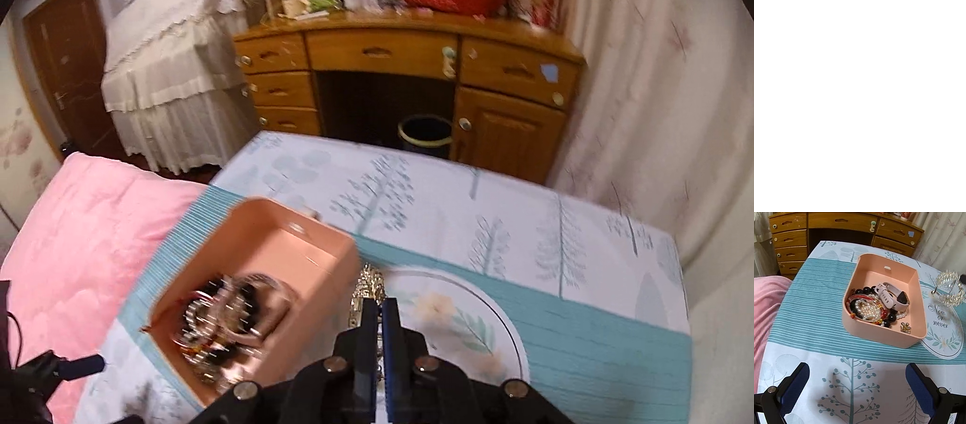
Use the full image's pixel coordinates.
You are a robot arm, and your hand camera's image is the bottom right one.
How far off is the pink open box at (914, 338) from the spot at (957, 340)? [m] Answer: 0.180 meters
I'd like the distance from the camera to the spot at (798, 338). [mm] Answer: 166 millimeters
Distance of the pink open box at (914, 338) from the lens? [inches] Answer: 6.1 inches
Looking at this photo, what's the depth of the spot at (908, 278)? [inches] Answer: 10.5 inches
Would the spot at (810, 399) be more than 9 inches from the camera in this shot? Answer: No
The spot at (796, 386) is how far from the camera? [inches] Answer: 3.0 inches
